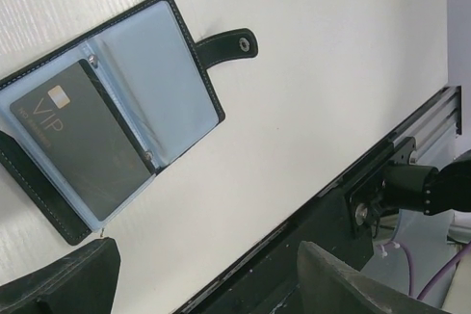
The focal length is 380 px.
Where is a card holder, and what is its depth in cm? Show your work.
Position in the image: (91, 120)
Opposite edges: (77, 38), (176, 157)
Span in the image = sqrt((176 - 77)^2 + (157 - 38)^2) = 155 px
Actual span: about 9.9 cm
Depth = focal length * actual span / span in the image = 380 * 9.9 / 155 = 24.3 cm
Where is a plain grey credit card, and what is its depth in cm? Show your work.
Position in the image: (69, 114)
Opposite edges: (45, 82), (132, 193)
Span in the image = sqrt((132 - 45)^2 + (193 - 82)^2) = 141 px
Actual span: about 8.5 cm
Depth = focal length * actual span / span in the image = 380 * 8.5 / 141 = 22.9 cm
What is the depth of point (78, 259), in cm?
11.4
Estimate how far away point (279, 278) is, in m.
0.40
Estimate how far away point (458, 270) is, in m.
0.84
